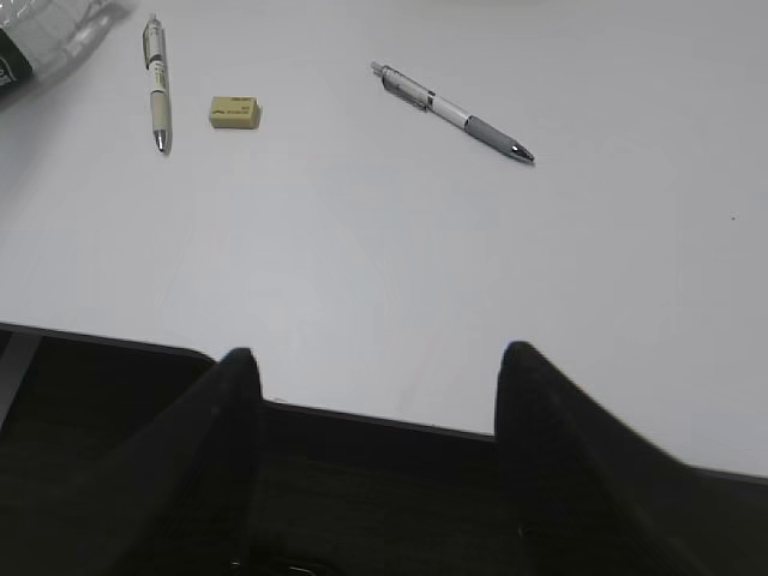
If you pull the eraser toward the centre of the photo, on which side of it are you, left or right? Right
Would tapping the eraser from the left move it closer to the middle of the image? Yes
